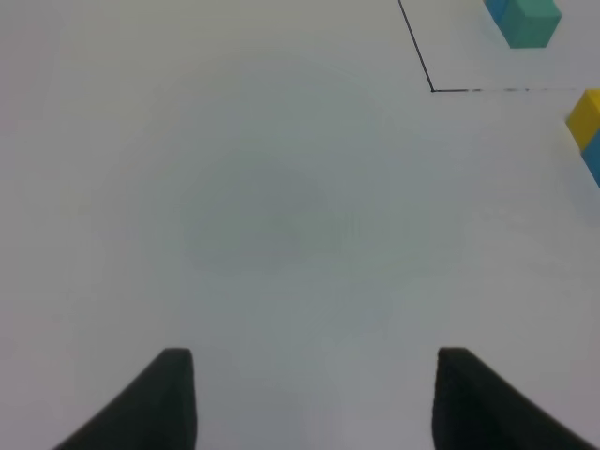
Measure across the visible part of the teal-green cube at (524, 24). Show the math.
Real size: about 5.9 cm
Endpoints: (499, 24), (557, 24)
Apparent size = 557 - 499 = 58 px
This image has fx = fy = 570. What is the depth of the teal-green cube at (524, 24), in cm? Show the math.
Depth = focal length * real size / apparent size = 570 * 5.9 / 58 = 58.0 cm
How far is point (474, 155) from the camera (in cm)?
49.3
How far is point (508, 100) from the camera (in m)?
0.541
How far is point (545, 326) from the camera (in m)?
0.393
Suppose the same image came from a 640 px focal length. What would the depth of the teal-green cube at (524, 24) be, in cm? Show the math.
Depth = focal length * real size / apparent size = 640 * 5.9 / 58 = 65.1 cm
